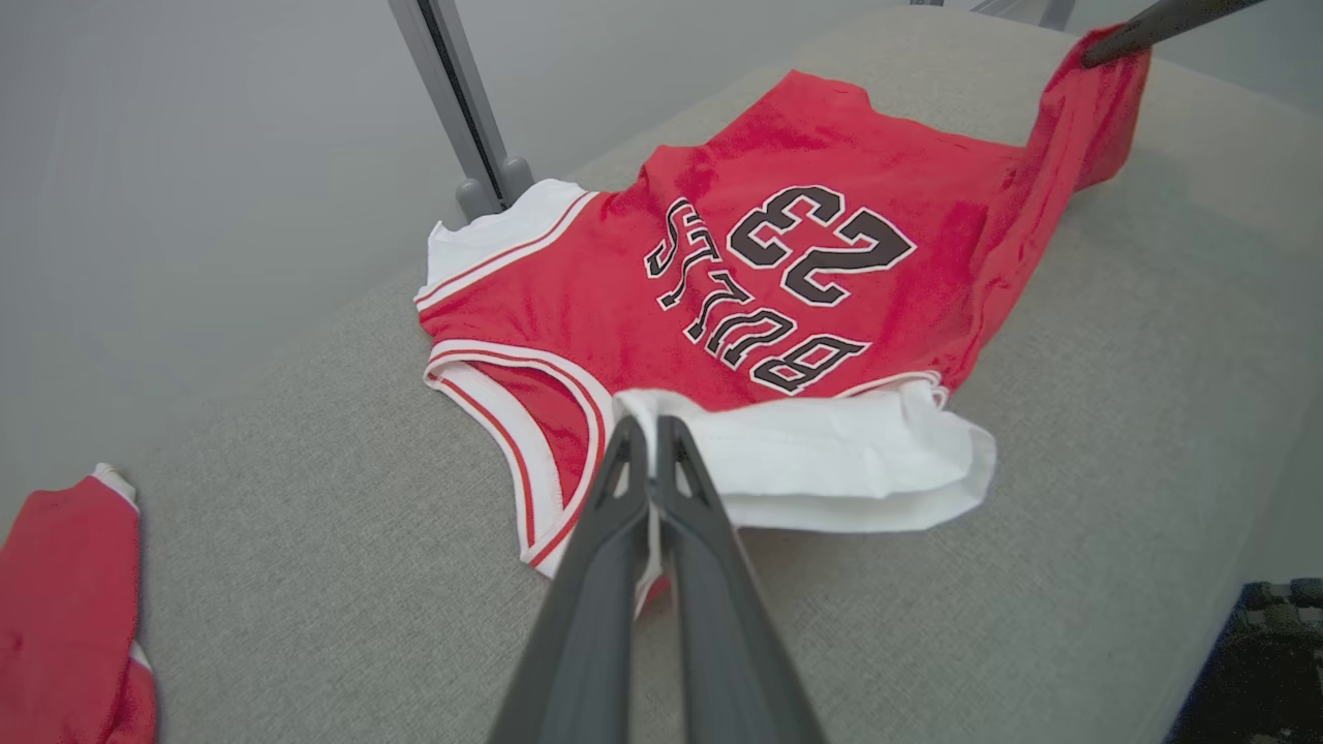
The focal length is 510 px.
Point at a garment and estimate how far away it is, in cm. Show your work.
Location: (806, 261)
Opposite edges: (460, 404), (1129, 145)
Size in the image = √((1129 − 460)² + (404 − 145)²) = 717 px
Real size ≈ 42.2 cm
Distance from the camera = focal length × real size / size in the image = 510 × 42.2 / 717 = 30.0 cm
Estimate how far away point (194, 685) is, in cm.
21.9
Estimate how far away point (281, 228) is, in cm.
55.0
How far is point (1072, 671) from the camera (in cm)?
19.1
